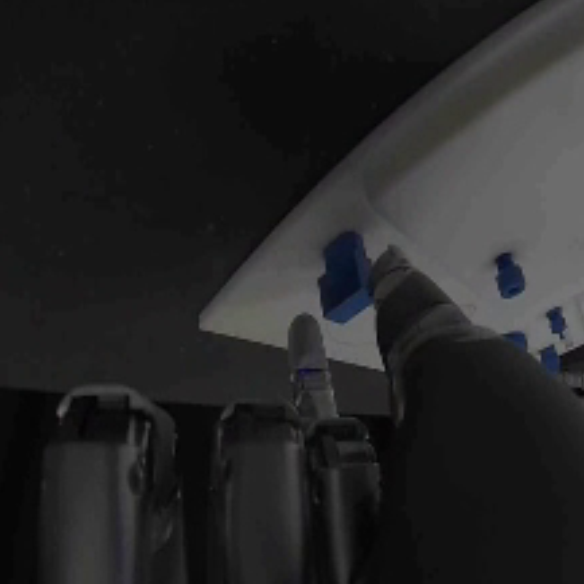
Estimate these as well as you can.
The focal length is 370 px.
[INFO] true distance pixel (211, 302) to pixel (265, 168): 8 centimetres
[INFO] pixel (95, 168) ↔ pixel (246, 211) distance: 6 centimetres
[INFO] depth reading for pixel (211, 302): 19 centimetres
[INFO] range pixel (348, 28) to pixel (265, 187): 6 centimetres
[INFO] foreground pick, pixel (466, 92) vs pixel (246, 211): pixel (466, 92)
